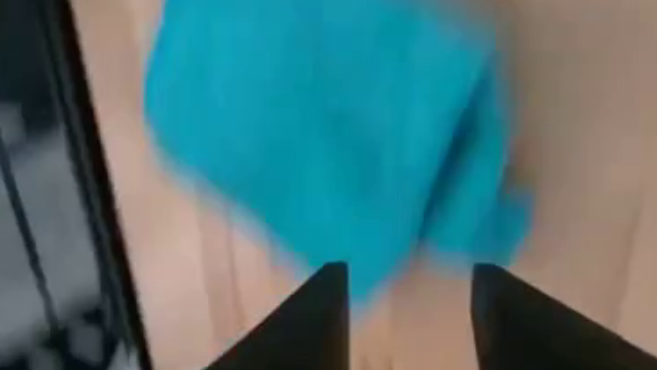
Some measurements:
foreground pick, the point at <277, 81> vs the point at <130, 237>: the point at <277, 81>
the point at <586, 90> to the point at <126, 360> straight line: 337 millimeters
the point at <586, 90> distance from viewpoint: 186 millimeters
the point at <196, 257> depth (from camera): 323 millimeters
